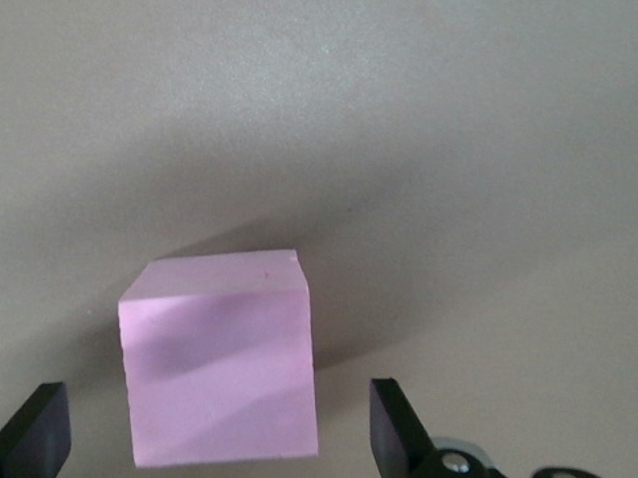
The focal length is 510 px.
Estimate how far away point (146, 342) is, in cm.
17.6
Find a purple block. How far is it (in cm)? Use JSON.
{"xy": [217, 350], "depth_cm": 17.6}
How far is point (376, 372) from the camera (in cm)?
23.3
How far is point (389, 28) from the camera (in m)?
0.213
